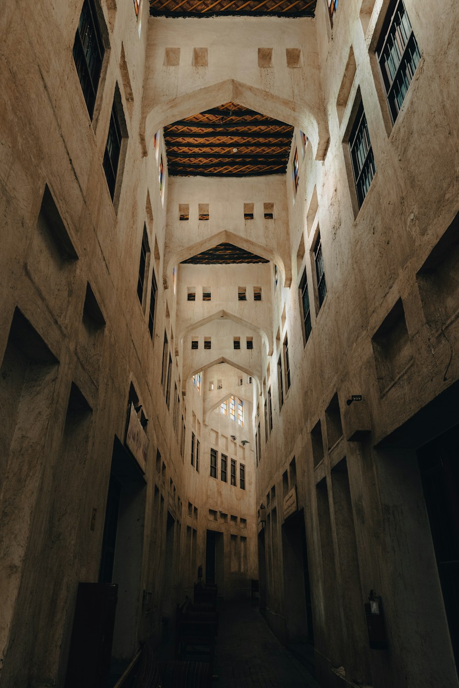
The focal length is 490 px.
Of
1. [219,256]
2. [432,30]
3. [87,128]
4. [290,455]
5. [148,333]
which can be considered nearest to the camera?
[432,30]

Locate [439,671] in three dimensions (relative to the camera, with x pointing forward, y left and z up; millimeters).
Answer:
(5008, -2149, -3350)

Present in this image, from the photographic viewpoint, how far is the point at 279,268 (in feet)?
49.7

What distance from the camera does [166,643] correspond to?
12.5 meters

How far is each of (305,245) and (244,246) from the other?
12.6 ft

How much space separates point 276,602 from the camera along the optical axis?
14.6 m

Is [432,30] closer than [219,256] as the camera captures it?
Yes

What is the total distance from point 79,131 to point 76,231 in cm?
120

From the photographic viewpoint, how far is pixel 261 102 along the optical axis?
1097cm

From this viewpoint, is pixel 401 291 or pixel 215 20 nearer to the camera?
pixel 401 291

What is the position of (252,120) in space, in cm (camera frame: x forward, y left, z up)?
(1358, -64, 620)

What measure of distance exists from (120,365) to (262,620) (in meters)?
14.6

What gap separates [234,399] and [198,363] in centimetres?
1148

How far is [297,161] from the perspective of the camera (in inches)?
533

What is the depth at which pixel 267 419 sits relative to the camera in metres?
19.0

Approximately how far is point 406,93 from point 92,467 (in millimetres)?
5822

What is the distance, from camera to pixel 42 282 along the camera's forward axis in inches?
178

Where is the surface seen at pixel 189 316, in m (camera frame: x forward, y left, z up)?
(18.88, 1.55, 1.08)

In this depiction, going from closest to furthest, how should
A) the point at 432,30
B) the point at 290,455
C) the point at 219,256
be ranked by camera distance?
the point at 432,30, the point at 290,455, the point at 219,256

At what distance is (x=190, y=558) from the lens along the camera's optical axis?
73.8ft

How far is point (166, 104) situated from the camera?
10297 millimetres

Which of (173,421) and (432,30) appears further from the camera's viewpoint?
(173,421)

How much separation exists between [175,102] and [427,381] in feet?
27.6
